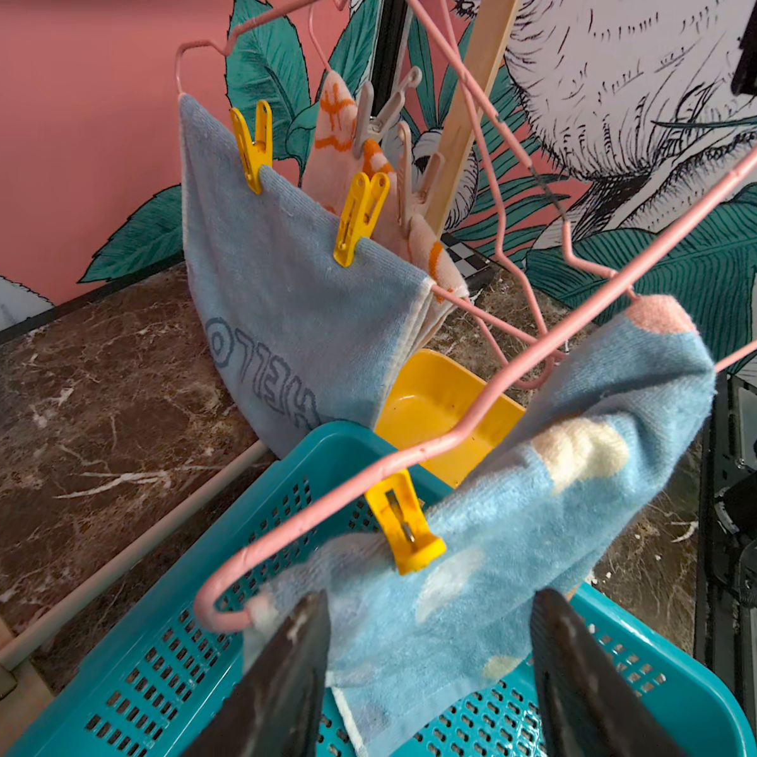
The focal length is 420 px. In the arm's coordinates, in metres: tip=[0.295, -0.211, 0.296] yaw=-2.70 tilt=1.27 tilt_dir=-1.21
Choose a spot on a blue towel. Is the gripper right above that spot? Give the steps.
Blue towel: pixel (288, 308)
Where the gripper would land: (323, 751)
Error right in the picture ≈ -0.078 m
Error up in the picture ≈ 0.236 m
Picture right, in the arm's axes = (cos(yaw), sin(yaw)) = (cos(-2.70), sin(-2.70)) = (-0.904, -0.427)
Picture up, in the arm's axes = (-sin(yaw), cos(yaw)) = (0.427, -0.904)
Move = error right * picture right + error up * picture up = -0.078 * (-0.904, -0.427) + 0.236 * (0.427, -0.904) = (0.171, -0.180) m
Goal = tip + move = (0.295, -0.211) + (0.171, -0.180) = (0.466, -0.391) m
Length of the move = sqrt(0.171^2 + (-0.180)^2) = 0.248 m
Lined up (within 0.02 m)? 0.248 >= 0.02, so no
